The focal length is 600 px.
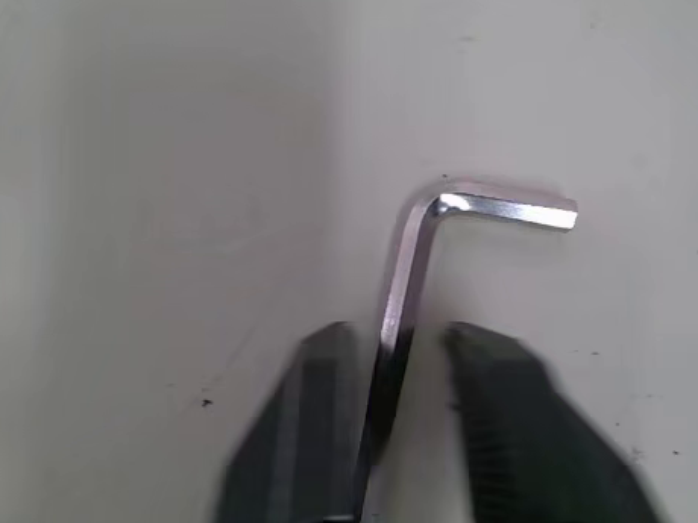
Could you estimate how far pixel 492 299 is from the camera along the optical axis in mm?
102

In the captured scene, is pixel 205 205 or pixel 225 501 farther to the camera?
pixel 205 205

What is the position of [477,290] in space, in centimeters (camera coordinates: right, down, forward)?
(2.1, 0.5, 10.2)

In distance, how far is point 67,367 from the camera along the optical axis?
4.01 inches

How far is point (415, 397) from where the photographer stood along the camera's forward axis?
98mm

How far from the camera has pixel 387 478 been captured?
0.308 feet

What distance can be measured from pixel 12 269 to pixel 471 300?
8.0cm

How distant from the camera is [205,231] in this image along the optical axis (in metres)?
0.11

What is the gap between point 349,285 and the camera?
0.336ft

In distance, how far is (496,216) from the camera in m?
0.10

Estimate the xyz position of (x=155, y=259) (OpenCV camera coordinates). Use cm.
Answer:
(-3.4, 0.0, 10.6)

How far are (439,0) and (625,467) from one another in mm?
85

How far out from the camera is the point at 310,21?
112 millimetres

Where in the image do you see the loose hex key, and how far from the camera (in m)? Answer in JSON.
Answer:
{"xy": [402, 313], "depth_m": 0.101}

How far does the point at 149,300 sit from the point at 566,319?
2.86 inches

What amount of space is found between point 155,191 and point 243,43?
3.2cm

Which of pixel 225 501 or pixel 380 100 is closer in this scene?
pixel 225 501
